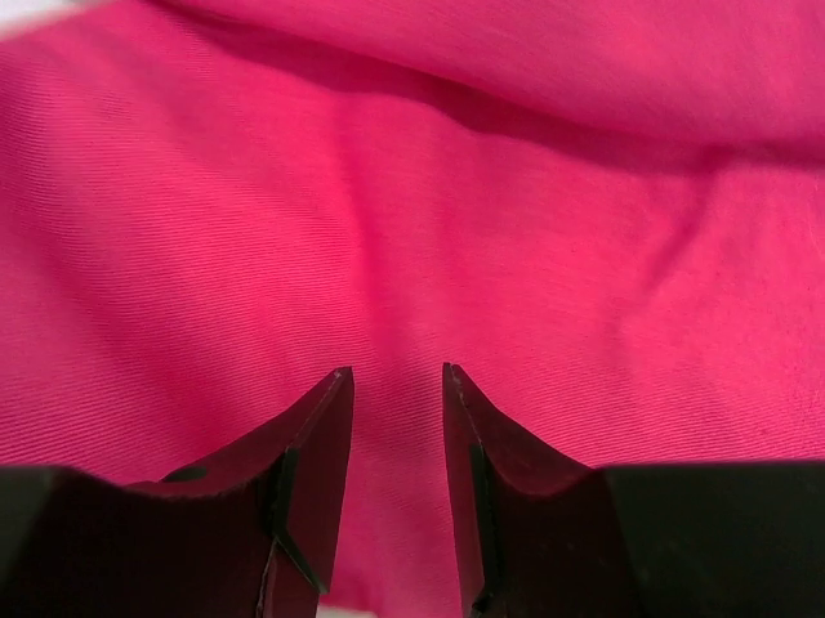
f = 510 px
- Report the depth value at the fabric at (560, 198).
A: 18.6 cm
B: 10.5 cm
C: 33.2 cm
D: 59.1 cm
- A: 18.6 cm
- Which way should I jog the tool to line it up with the fabric at (560, 198), left or right?
A: left
B: right
- B: right
